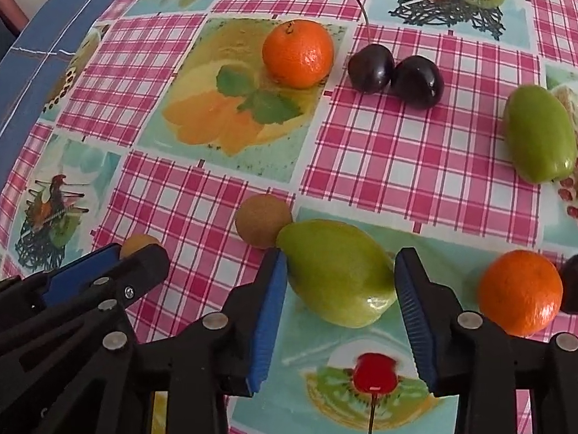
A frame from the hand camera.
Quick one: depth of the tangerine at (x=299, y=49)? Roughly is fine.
It's roughly 17 centimetres from the lens.
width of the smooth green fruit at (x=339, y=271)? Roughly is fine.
About 3 centimetres.
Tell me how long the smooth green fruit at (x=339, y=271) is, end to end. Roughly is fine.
5 centimetres.
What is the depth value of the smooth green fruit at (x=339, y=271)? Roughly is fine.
Somewhere near 11 centimetres.
